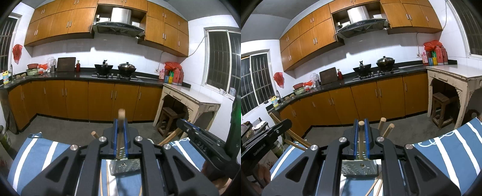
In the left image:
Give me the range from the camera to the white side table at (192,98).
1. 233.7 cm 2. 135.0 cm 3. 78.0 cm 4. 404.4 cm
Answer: 3. 78.0 cm
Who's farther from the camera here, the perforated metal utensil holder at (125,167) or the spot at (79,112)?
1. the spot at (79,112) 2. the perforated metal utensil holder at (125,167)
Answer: 1. the spot at (79,112)
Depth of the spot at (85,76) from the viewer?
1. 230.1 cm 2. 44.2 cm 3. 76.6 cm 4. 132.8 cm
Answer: 4. 132.8 cm
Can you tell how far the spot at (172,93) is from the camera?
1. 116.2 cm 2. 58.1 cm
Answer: 1. 116.2 cm
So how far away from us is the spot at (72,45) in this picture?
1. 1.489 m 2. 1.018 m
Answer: 1. 1.489 m
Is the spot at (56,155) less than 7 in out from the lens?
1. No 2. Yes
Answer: 1. No
